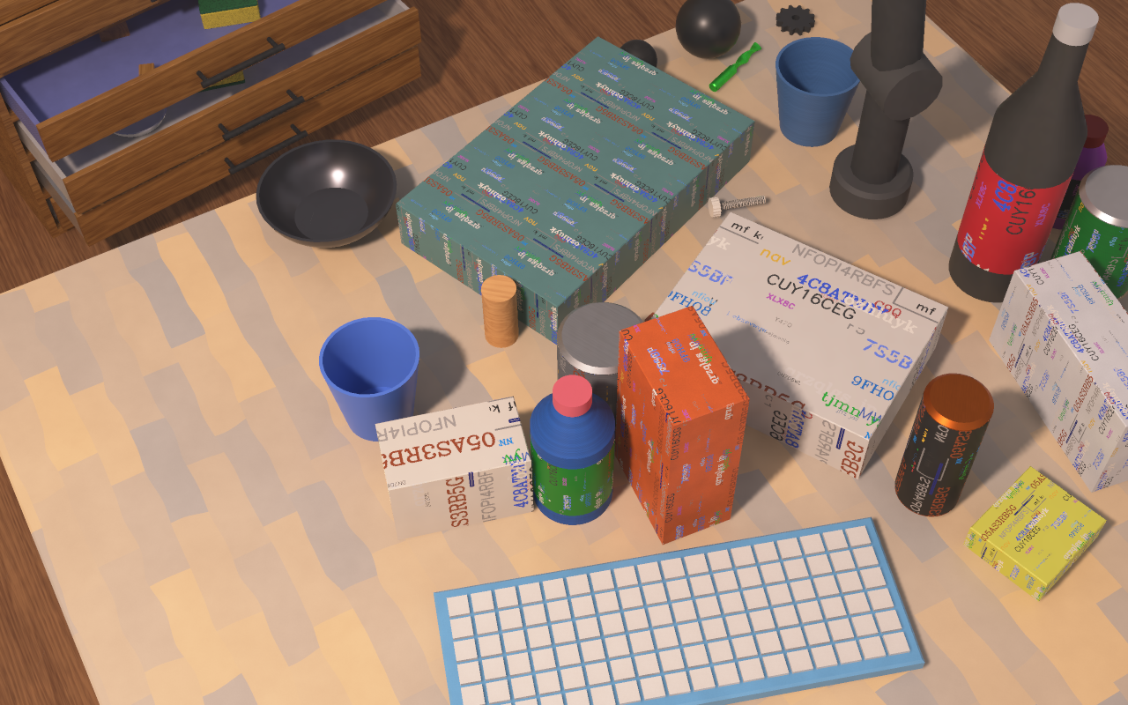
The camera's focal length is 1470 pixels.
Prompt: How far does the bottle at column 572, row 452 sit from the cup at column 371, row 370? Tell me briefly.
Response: Around 0.23 metres.

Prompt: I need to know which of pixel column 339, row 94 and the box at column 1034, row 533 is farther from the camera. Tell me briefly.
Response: The more distant is pixel column 339, row 94.

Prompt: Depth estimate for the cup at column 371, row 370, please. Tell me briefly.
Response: Depth: 1.26 metres.

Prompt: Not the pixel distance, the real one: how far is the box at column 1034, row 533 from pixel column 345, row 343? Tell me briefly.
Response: Approximately 0.58 metres.

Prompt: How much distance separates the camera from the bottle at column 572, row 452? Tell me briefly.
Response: Estimated at 1.12 metres.

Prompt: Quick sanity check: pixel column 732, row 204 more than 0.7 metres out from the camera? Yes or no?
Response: Yes

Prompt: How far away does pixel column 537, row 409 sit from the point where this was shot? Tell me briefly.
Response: 1.14 metres from the camera.

